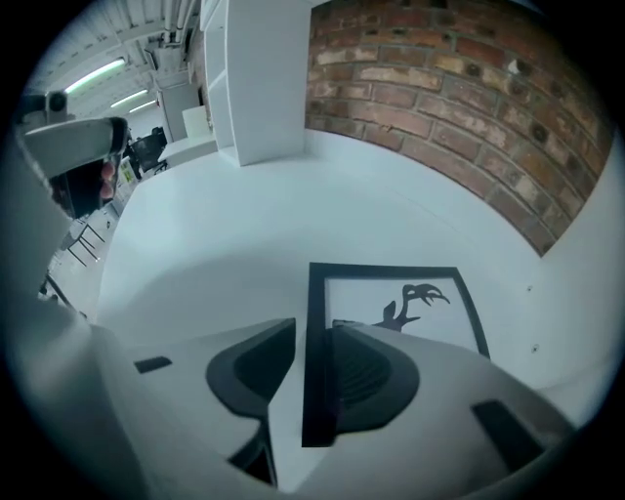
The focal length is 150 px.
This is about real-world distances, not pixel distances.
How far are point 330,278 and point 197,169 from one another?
52.2 centimetres

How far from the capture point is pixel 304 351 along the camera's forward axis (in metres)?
0.11

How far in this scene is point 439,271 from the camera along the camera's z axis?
162 millimetres

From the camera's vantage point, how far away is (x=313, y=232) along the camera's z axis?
0.20m

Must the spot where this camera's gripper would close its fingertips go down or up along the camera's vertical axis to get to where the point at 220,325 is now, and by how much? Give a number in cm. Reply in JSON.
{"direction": "down", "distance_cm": 2.1}

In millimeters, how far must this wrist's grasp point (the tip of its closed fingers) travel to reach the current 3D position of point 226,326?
78

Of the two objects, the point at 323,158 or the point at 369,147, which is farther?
the point at 323,158

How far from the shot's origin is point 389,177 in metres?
0.30

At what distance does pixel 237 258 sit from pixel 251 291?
0.05 meters

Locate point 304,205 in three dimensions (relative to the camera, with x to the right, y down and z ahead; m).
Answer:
(-0.014, -0.072, 0.245)

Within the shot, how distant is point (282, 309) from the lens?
13.5 centimetres

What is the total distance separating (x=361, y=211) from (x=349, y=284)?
145 mm

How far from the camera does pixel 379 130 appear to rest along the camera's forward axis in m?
0.33

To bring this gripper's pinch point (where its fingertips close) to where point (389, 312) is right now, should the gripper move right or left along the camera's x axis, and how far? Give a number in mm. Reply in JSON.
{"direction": "right", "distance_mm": 84}

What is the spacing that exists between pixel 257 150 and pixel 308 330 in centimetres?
45.1

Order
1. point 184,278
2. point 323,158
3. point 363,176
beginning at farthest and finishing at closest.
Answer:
point 323,158
point 363,176
point 184,278

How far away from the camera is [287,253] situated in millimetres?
178

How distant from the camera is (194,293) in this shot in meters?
0.13

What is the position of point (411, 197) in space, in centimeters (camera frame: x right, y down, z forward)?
(22.2, -11.3, 28.4)

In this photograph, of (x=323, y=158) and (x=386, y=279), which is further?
(x=323, y=158)

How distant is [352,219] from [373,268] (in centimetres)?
9.4

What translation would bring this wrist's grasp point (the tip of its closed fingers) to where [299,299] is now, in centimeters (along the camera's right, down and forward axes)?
(-0.6, -0.2, 3.6)

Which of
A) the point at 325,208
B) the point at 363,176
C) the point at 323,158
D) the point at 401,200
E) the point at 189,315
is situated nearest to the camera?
the point at 189,315

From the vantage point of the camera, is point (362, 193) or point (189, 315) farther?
point (362, 193)

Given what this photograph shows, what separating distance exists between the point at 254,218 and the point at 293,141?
35.7cm

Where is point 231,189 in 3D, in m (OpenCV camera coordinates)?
(-0.168, -0.122, 0.275)

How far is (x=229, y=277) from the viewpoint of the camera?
0.497 feet
